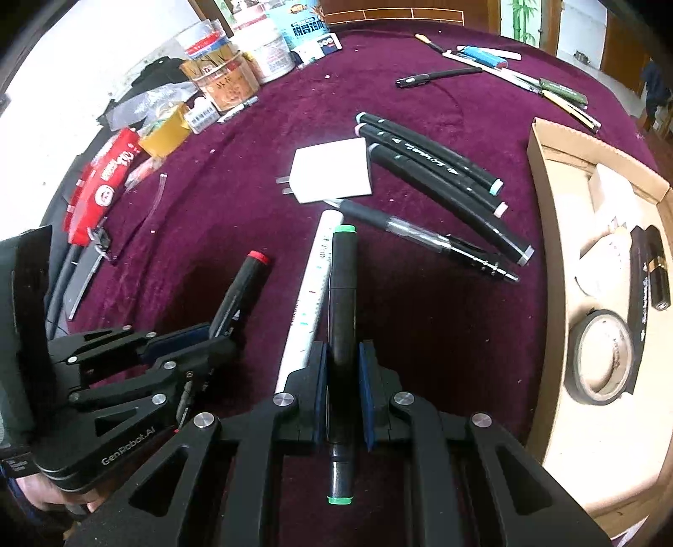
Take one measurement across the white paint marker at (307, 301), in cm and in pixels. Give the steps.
Physical size ≈ 1.6 cm
Edges: (296, 299), (322, 305)
Size in pixels = √((322 − 296)² + (305 − 299)²) = 27 px
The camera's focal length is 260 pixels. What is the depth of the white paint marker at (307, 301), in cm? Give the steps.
Depth = focal length × physical size / size in pixels = 260 × 1.6 / 27 = 15.4 cm
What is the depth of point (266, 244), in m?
0.194
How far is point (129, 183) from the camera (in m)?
0.323
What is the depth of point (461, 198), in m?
0.152
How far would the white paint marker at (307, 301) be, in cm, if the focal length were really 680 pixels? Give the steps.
Depth = focal length × physical size / size in pixels = 680 × 1.6 / 27 = 40.3 cm
